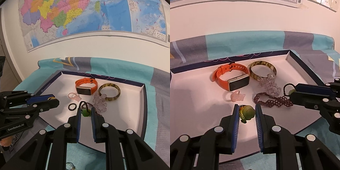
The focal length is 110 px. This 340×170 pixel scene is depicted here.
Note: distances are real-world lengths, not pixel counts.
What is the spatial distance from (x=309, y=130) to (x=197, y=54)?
12.47 inches

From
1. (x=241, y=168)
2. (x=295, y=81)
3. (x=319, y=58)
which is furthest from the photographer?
(x=319, y=58)

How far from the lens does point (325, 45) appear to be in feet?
1.56

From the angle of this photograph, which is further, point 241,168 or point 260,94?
point 260,94

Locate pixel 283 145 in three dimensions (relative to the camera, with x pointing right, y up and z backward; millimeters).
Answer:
(18, -39, -64)

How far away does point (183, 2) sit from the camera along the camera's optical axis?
0.18m

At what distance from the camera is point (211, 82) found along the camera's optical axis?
0.700 ft

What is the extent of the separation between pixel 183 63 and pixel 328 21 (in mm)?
626

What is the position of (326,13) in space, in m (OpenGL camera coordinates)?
(0.336, 0.316, -0.367)

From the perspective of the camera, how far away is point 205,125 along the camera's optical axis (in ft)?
0.51

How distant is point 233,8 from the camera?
248mm

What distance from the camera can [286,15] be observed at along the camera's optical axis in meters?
0.32

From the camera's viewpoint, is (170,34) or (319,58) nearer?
(170,34)

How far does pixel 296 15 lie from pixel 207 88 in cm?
37.2

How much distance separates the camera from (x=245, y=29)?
30.6cm

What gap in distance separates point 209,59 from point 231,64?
9.9cm

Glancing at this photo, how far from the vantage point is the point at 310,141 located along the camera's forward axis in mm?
66

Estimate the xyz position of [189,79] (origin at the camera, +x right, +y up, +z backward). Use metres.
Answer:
(-0.133, 0.009, -0.207)

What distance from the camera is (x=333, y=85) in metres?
0.13

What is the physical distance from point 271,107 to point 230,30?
23.3 cm

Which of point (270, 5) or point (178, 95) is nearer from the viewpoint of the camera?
point (178, 95)

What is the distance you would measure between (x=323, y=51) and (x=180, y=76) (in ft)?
1.65

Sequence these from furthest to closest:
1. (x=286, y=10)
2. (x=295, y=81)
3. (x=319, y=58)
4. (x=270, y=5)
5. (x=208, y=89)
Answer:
1. (x=319, y=58)
2. (x=286, y=10)
3. (x=270, y=5)
4. (x=295, y=81)
5. (x=208, y=89)
